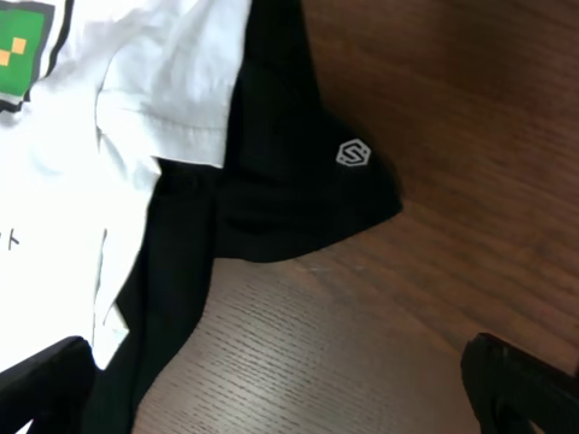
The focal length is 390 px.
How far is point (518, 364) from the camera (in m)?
0.078
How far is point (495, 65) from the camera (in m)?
0.219
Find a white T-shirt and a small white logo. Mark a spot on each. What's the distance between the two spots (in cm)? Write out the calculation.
White T-shirt: pixel (25, 172), depth ~ 22.7 cm
Small white logo: pixel (355, 152), depth ~ 21.9 cm
Difference across the image ~ 19.1 cm
Depth difference = 22.7 - 21.9 = 0.8 cm
Total distance = sqrt(difference across the image**2 + depth difference**2) = sqrt(19.1**2 + 0.8**2) = 19.1 cm
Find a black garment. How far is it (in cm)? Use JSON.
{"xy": [267, 210], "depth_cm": 22.0}
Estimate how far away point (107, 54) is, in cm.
20.3
